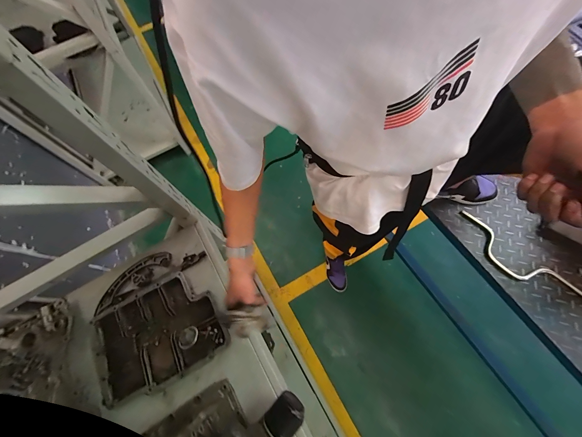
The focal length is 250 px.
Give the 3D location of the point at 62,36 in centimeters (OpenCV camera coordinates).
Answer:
(-106.7, -84.9, 118.8)

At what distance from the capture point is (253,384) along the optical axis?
0.61 meters

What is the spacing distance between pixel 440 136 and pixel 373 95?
113 millimetres

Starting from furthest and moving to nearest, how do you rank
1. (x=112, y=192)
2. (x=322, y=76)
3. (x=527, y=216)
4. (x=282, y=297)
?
(x=282, y=297) > (x=527, y=216) > (x=112, y=192) > (x=322, y=76)

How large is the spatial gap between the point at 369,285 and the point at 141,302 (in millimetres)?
1092

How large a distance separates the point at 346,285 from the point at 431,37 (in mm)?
1307

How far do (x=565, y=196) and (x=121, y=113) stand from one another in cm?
251.3

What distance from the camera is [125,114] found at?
2018mm

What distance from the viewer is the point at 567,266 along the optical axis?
715 millimetres

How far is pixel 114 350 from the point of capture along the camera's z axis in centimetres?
65.5

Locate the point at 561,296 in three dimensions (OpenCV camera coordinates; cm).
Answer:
(72.2, 20.9, 67.9)

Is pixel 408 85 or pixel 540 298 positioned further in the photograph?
pixel 540 298

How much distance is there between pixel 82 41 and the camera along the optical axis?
116.9cm

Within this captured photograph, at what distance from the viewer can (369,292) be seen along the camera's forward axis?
1.37 meters

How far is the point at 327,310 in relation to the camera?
135.3 cm

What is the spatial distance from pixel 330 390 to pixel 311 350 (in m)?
0.19

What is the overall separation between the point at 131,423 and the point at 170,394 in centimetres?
9.7

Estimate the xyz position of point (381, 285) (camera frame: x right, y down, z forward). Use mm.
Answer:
(490, 359, 1372)

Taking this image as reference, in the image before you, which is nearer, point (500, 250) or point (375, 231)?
point (375, 231)

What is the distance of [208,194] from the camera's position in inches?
77.95

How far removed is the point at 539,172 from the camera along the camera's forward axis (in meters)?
0.33

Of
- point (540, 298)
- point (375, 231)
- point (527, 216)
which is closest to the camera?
point (375, 231)
